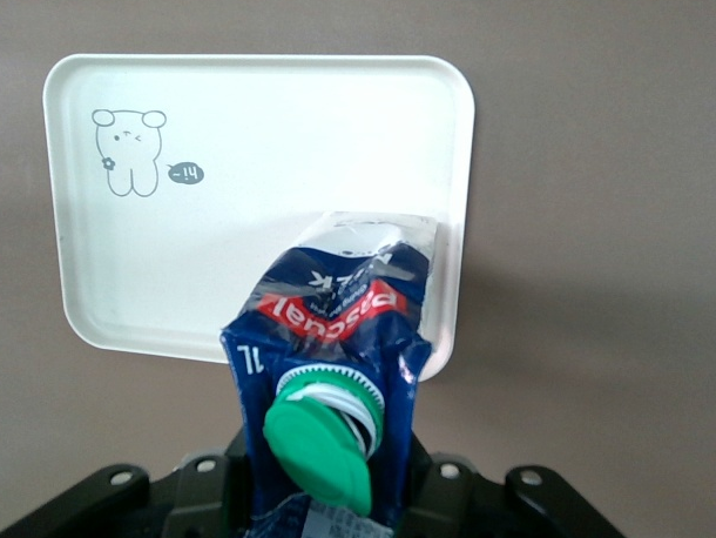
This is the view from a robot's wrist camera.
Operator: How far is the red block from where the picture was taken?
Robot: This image doesn't seem to have a red block in it.
Operator: the tray at pixel (218, 217) further than 0.8m from cam
Write 1 for yes and 0 for no.
Robot: 0
Operator: Estimate how far from the lens the milk is.
Robot: The z-distance from the camera to the milk is 0.13m.
Operator: Please report the distance between the lens and the green cap.
Robot: The estimated depth of the green cap from the camera is 0.11m.
